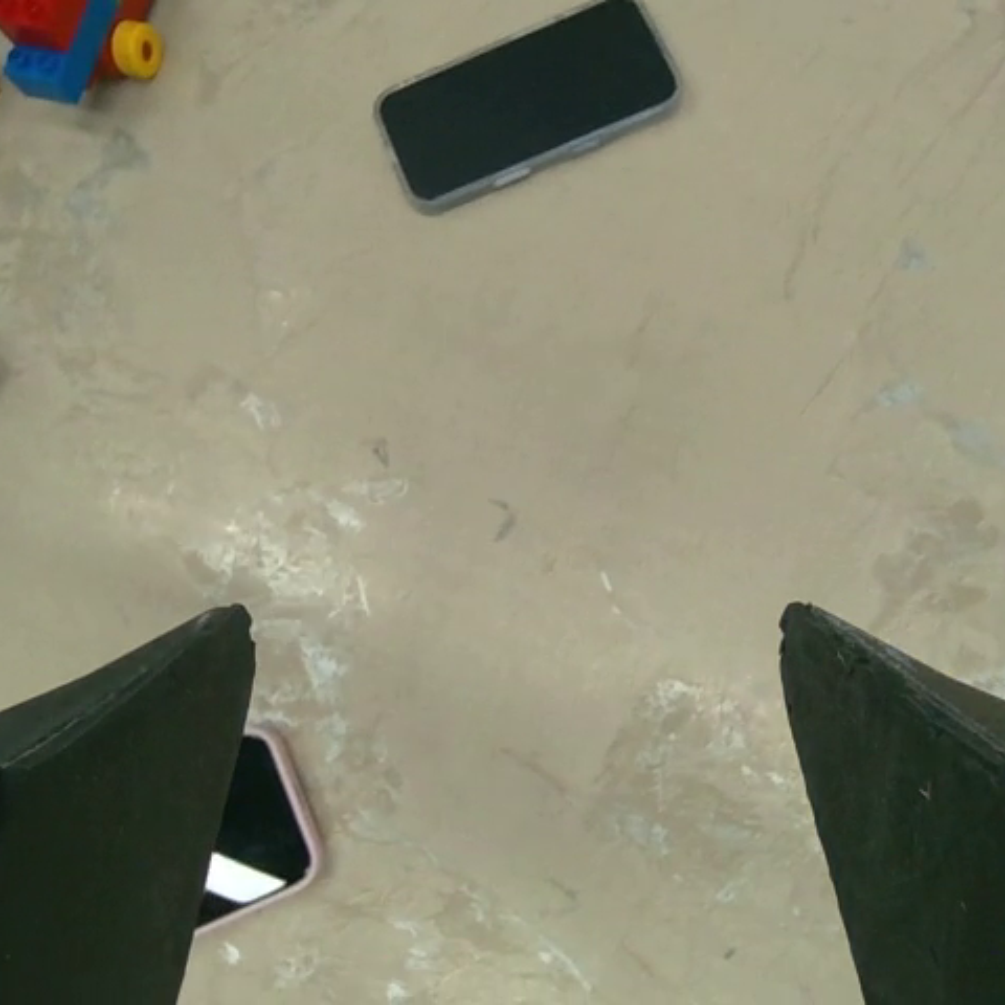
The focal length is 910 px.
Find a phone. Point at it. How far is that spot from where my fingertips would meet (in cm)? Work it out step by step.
Where the fingertips would meet: pixel (509, 676), depth ≈ 14.8 cm
Phone: pixel (551, 93), depth ≈ 46.3 cm
Ahead = object depth − fingertip depth = 46.3 − 14.8 = 31.5 cm
Right of the fingertips ≈ 1.7 cm
Down from the fingertips ≈ -24.2 cm
Total distance = √(ahead² + right² + down²) = √(31.5² + 1.7² + (-24.2)²) = 39.8 cm
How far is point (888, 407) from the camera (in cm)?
42.1
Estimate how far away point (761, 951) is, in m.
0.380
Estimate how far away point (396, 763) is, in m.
0.412
